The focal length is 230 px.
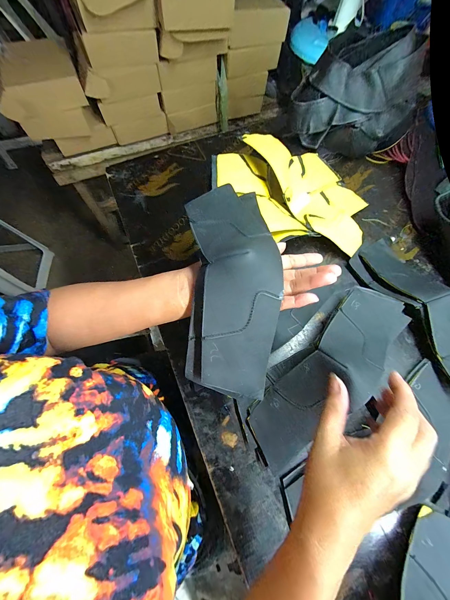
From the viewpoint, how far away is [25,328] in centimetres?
24.8

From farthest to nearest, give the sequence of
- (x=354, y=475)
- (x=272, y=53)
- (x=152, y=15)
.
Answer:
(x=272, y=53) > (x=152, y=15) > (x=354, y=475)

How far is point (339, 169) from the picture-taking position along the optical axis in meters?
0.52

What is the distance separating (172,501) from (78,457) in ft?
0.42

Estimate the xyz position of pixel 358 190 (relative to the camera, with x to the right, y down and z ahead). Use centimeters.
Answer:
(29.1, -23.9, 49.9)

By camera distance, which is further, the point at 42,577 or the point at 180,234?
the point at 180,234

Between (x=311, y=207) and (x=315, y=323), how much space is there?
22.6 centimetres

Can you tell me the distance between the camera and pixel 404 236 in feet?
1.50

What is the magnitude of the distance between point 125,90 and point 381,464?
108.8cm

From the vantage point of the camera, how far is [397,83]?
0.43 metres

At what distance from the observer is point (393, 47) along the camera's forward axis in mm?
407

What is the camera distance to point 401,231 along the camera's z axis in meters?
0.46

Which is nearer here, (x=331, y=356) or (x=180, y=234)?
(x=331, y=356)

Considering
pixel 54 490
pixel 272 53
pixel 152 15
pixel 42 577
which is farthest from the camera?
pixel 272 53

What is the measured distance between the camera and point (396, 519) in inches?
11.60

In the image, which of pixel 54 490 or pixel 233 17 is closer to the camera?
pixel 54 490

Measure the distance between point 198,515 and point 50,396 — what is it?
309 millimetres

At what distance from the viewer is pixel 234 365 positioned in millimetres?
263

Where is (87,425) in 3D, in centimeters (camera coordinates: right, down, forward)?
(-11.8, 10.8, 19.7)

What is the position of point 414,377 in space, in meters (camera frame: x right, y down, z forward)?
(0.272, 0.112, 0.329)

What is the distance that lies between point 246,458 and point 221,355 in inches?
6.70

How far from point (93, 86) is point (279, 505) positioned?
44.14 inches

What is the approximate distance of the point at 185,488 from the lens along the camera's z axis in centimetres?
28.4
